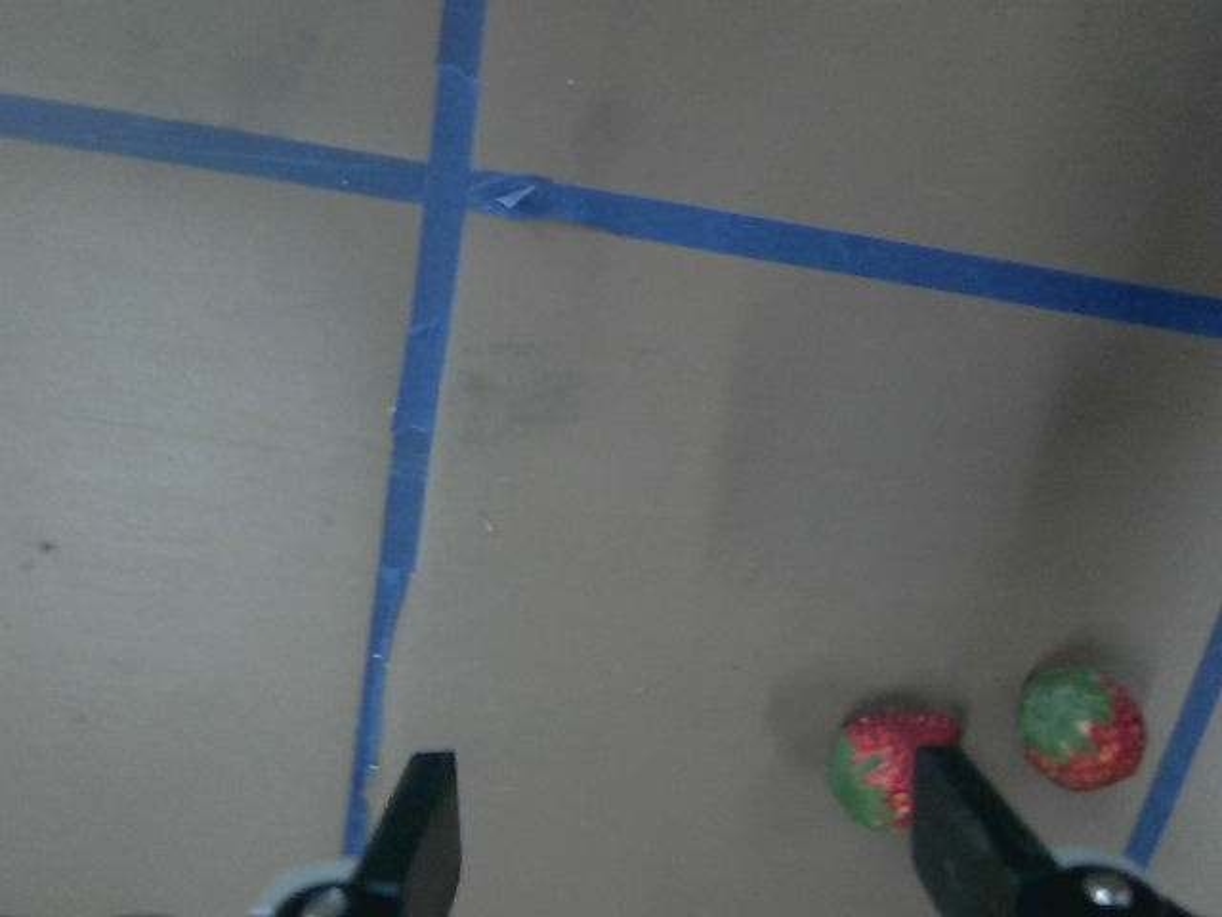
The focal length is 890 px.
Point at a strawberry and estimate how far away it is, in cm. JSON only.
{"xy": [1079, 721], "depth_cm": 23.2}
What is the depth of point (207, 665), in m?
0.247
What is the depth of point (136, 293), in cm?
21.9
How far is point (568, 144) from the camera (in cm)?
21.2
